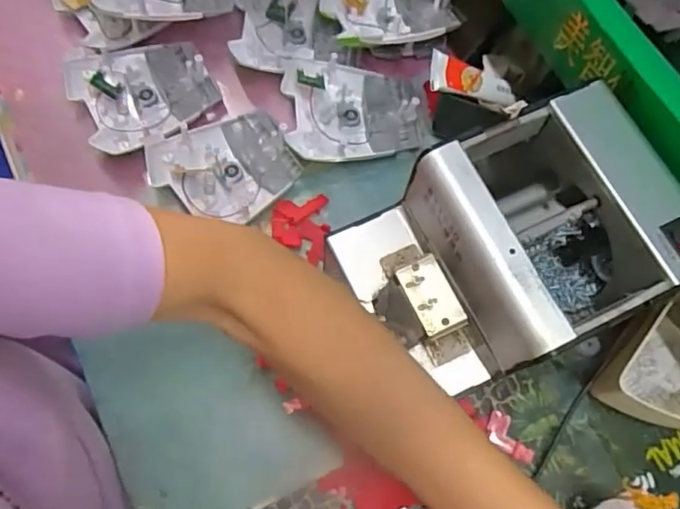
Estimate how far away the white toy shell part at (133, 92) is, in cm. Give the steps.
Opposite edges: (88, 140), (211, 77)
Actual size ~ 11.5 cm
Size in the image = sqrt((211 - 88)**2 + (140 - 77)**2) = 138 px
Focal length ~ 570 px
Distance = focal length * actual size / size in the image = 570 * 11.5 / 138 = 47.5 cm
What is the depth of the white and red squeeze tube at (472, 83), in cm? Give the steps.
Opposite edges: (430, 71), (528, 104)
Actual size ~ 7.8 cm
Size in the image = sqrt((528 - 430)**2 + (104 - 71)**2) = 103 px
Distance = focal length * actual size / size in the image = 570 * 7.8 / 103 = 43.2 cm
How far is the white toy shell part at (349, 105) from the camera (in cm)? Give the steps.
Opposite edges: (285, 139), (434, 139)
Actual size ~ 12.4 cm
Size in the image = 434 - 285 = 149 px
Distance = focal length * actual size / size in the image = 570 * 12.4 / 149 = 47.4 cm
